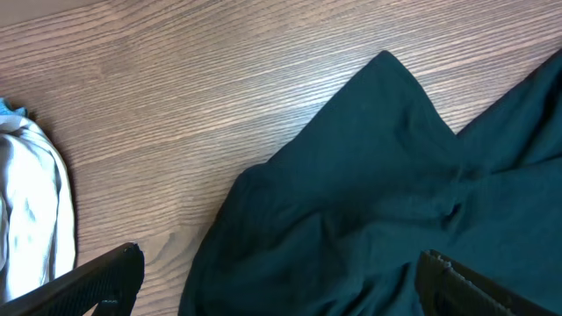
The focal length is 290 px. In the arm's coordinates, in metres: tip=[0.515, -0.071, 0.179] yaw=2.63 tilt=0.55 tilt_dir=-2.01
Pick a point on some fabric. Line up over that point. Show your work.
Fabric: pixel (383, 188)
Where the gripper would land: (288, 211)
Error right in the image: about 0.091 m
Error up in the image: about 0.024 m
Image right, in the arm's axes = (cos(yaw), sin(yaw)) = (cos(2.63), sin(2.63)) = (-0.872, 0.490)
Image up, in the arm's axes = (-sin(yaw), cos(yaw)) = (-0.490, -0.872)
Move = error right * image right + error up * image up = 0.091 * (-0.872, 0.490) + 0.024 * (-0.490, -0.872) = (-0.091, 0.024) m
Goal = tip + move = (0.515, -0.071) + (-0.091, 0.024) = (0.424, -0.047) m
Distance to move = sqrt((-0.091)^2 + 0.024^2) = 0.094 m
Lined up before the move (within 0.02 m)? 0.094 >= 0.02, so no
